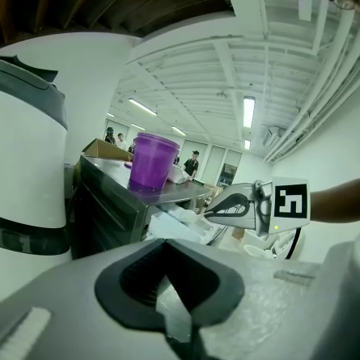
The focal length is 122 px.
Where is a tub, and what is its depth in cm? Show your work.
Pixel: (153, 160)
Opposite edges: (134, 155), (171, 167)
Size in the image = √((171 - 134)² + (167 - 155)²) = 39 px
Actual size ≈ 13.3 cm
Depth = focal length × actual size / size in the image = 122 × 13.3 / 39 = 41.6 cm
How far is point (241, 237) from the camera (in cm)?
226.0
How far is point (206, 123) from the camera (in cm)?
408.7
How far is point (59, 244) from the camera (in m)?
0.26
